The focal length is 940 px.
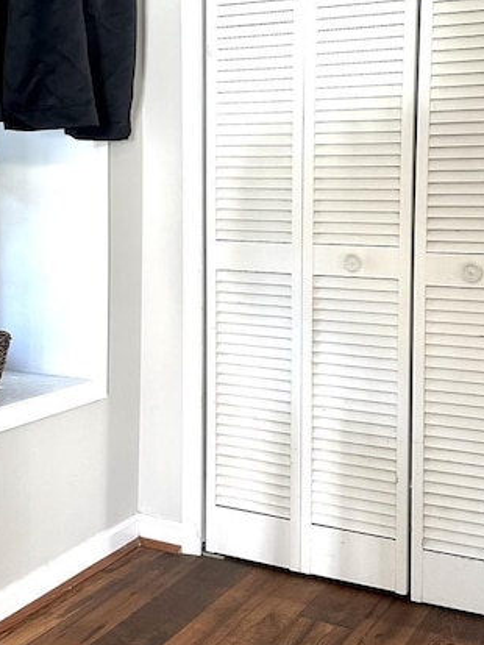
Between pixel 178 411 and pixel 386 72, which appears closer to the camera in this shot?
pixel 386 72

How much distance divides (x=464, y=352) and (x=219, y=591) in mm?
987

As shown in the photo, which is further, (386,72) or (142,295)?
(142,295)

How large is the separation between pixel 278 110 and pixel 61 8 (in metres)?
0.68

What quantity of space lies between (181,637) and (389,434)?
2.54ft

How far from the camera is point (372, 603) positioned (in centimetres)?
269

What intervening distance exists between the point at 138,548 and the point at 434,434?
3.47ft

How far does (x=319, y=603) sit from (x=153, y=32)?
1.76 m

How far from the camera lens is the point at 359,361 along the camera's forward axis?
8.76 ft

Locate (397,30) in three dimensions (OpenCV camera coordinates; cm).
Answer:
(42, -79, 248)

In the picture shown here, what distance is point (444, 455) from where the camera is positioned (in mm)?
2584

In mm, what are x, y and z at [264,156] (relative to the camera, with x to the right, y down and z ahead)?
(67, -489, 2728)

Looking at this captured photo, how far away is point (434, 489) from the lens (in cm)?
261

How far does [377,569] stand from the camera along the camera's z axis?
272 cm

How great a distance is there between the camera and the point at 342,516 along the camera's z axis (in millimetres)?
2758

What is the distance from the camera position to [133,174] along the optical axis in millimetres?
2889

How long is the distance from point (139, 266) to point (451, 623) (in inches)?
54.6

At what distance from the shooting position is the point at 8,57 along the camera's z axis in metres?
2.29

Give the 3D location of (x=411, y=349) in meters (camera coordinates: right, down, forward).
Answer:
(0.47, 0.07, 2.59)

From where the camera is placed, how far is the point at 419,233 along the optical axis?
2528 mm
